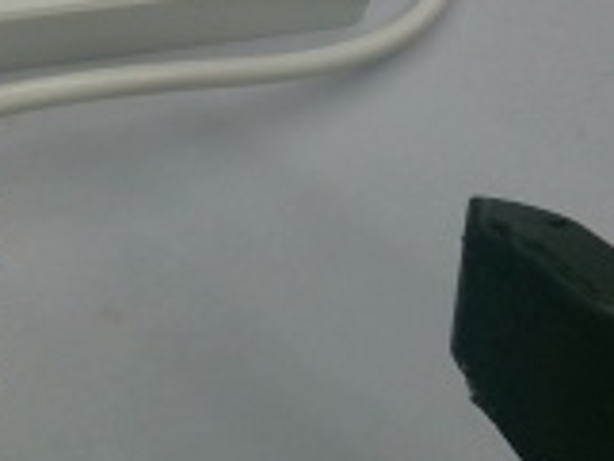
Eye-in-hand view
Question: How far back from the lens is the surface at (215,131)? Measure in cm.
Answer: 21.4

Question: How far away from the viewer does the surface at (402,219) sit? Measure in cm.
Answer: 22.0

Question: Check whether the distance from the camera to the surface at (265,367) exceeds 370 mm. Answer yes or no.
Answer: No.

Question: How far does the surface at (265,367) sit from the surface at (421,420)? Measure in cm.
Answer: 3.9

